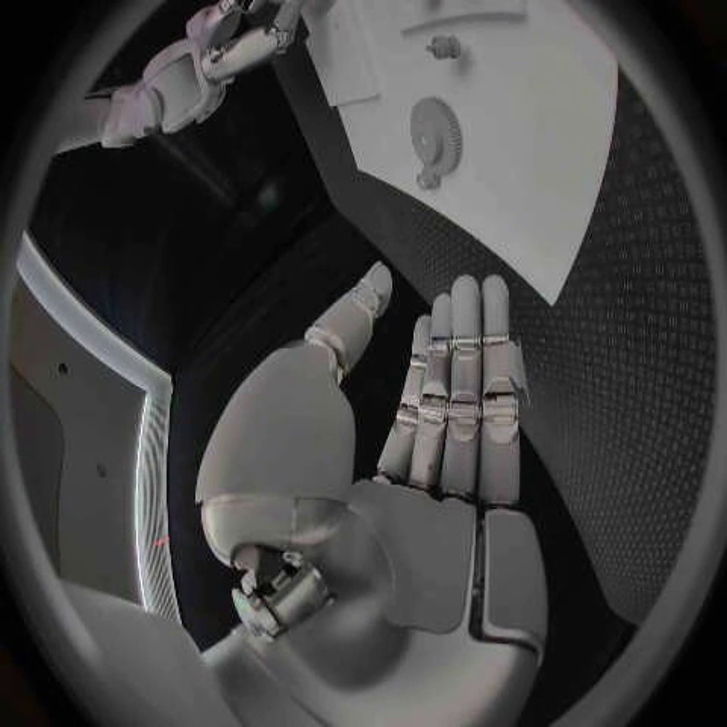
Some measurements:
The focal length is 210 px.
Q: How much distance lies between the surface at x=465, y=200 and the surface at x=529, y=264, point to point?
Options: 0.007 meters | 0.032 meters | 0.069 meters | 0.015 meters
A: 0.069 meters
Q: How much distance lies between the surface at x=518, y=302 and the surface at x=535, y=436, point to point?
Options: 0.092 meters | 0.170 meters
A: 0.170 meters
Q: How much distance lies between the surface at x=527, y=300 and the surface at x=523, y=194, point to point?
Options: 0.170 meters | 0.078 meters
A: 0.078 meters
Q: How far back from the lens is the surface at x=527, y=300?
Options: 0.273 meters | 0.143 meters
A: 0.143 meters
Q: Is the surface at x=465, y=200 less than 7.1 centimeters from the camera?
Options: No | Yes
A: No
